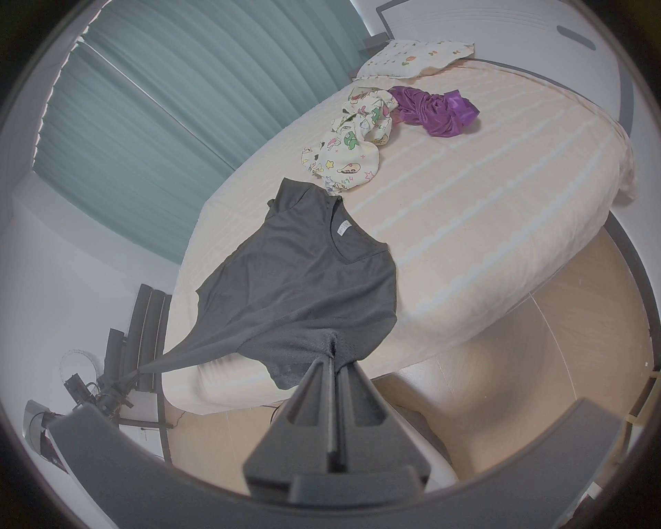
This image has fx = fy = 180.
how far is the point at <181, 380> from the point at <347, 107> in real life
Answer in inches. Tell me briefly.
roughly 40.3 inches

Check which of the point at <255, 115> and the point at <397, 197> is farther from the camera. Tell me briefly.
The point at <255, 115> is the farther one.

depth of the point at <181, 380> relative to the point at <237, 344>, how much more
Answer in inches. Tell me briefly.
4.8 inches.

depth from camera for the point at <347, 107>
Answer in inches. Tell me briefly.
15.6 inches or so.

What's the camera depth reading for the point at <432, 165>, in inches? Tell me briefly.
That's 12.0 inches.

